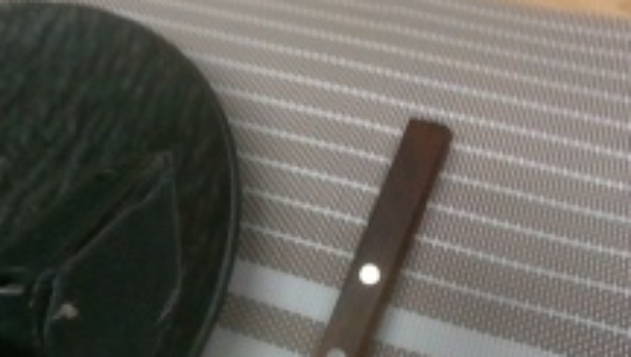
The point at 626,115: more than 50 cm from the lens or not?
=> no
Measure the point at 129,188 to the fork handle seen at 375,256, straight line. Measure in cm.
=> 12.4 cm
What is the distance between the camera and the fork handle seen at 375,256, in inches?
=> 7.8 in
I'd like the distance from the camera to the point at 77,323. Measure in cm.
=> 6.9 cm
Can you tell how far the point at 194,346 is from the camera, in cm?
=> 17.5 cm
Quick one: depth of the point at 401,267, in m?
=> 0.201 m
